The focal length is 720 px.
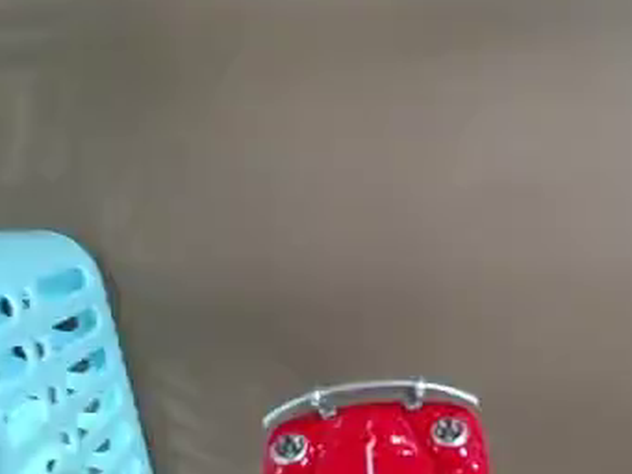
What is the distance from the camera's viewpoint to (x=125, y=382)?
355mm

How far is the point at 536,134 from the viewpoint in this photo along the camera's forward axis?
33.4 cm

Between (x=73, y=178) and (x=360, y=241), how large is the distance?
0.452 ft

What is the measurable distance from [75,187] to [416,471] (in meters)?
0.28

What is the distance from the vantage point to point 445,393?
0.470 feet

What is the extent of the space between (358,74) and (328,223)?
0.07 meters

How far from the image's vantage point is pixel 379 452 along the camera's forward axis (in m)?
0.13

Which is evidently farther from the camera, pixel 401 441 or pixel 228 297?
pixel 228 297

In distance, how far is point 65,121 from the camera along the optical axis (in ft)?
1.19

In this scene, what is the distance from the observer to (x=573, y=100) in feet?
1.08

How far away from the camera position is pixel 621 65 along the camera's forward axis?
1.070 ft

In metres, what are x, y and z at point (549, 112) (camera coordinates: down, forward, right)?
(-0.059, 0.333, 0.109)

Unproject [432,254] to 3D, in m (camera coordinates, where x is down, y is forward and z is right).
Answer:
(0.009, 0.347, 0.057)

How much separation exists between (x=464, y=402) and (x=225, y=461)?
0.837 feet

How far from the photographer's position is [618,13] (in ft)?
1.06

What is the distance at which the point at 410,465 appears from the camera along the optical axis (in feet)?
0.42

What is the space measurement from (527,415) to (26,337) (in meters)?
0.23

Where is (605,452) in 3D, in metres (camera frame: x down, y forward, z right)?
(0.111, 0.345, 0.149)

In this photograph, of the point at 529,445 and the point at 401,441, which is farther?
the point at 529,445

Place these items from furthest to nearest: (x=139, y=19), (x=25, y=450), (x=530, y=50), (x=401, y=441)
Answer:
(x=139, y=19) > (x=530, y=50) > (x=25, y=450) > (x=401, y=441)

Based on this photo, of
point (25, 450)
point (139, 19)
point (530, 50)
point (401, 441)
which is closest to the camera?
point (401, 441)

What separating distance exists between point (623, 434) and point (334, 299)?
6.46 inches

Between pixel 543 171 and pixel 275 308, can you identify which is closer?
pixel 543 171
